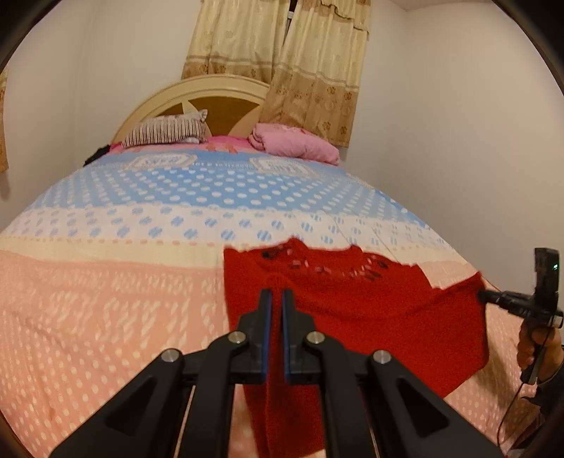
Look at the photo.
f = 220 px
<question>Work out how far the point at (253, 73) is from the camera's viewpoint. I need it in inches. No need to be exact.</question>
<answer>Approx. 53 inches.</answer>
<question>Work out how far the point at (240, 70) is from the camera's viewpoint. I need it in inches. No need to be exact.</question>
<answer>Approx. 51 inches.</answer>
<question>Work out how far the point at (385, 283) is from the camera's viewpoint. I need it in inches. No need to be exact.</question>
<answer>Approx. 13 inches.</answer>
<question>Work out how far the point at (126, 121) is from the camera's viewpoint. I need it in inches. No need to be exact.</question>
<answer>Approx. 49 inches.</answer>
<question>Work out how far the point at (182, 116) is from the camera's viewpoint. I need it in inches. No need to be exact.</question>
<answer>Approx. 50 inches.</answer>
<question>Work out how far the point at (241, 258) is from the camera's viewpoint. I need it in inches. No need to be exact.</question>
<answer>Approx. 13 inches.</answer>
